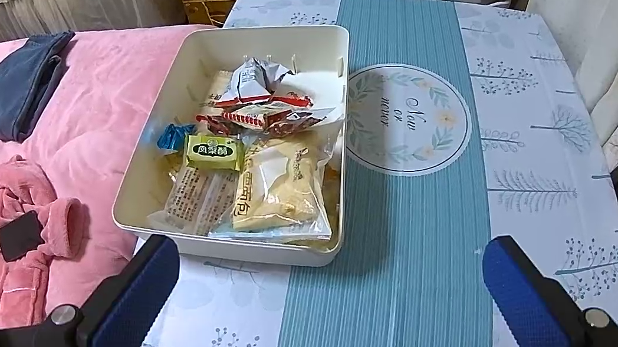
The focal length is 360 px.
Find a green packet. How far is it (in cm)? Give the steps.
Pixel: (206, 152)
Endpoints: (185, 150), (243, 153)
Apparent size = sqrt((243 - 185)^2 + (153 - 150)^2) = 58 px
Real size ≈ 6.6 cm
Distance from the camera = focal length * real size / apparent size = 360 * 6.6 / 58 = 41.0 cm
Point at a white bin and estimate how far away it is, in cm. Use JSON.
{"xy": [314, 51], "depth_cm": 52.2}
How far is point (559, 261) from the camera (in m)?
0.357
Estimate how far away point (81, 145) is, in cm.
66.0
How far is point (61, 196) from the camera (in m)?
0.577
